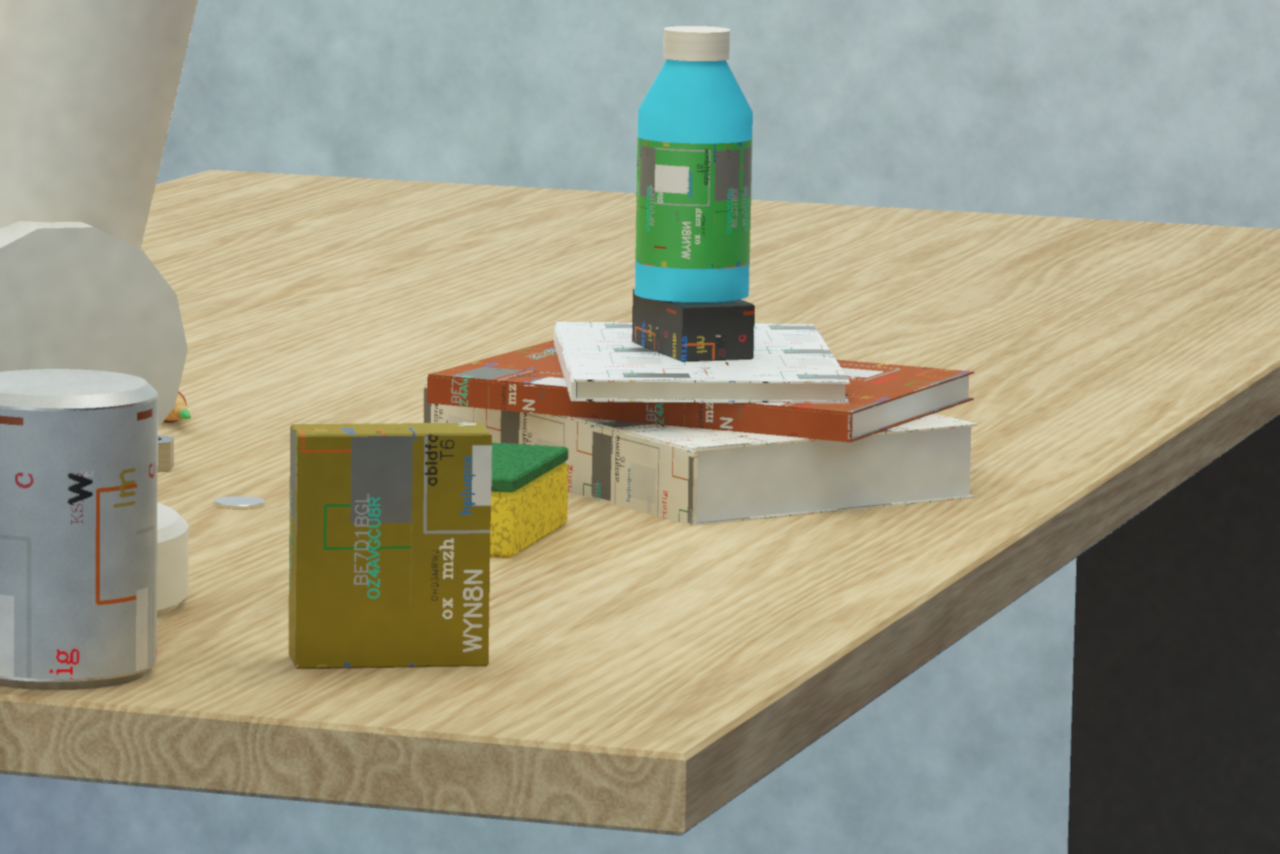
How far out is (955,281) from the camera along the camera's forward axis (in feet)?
10.76

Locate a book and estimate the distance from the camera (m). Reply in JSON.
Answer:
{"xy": [664, 378], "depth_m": 2.502}

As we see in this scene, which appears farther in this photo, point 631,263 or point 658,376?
point 631,263

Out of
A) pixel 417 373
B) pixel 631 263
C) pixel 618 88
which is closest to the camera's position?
pixel 417 373

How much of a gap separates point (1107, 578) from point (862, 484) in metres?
0.94

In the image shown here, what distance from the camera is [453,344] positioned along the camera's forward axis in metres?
2.99

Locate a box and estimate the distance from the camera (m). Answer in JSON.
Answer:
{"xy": [695, 329], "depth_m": 2.550}

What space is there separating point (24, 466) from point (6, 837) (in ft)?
10.24

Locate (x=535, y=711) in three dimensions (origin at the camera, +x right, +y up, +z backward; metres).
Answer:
(-0.038, -0.104, -2.073)

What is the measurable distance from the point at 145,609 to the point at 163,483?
0.44 m

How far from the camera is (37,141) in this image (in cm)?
220.5

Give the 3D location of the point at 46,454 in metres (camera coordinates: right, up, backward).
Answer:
(-0.217, -0.010, -2.077)

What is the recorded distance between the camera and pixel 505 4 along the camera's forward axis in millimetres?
4867

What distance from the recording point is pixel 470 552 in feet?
7.04

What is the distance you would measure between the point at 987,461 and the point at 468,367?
251mm

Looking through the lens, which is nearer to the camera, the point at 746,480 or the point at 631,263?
the point at 746,480

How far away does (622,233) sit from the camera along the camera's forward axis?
347.2 centimetres

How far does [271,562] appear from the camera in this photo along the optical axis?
2359 mm

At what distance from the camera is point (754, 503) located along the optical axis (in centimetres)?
248.1
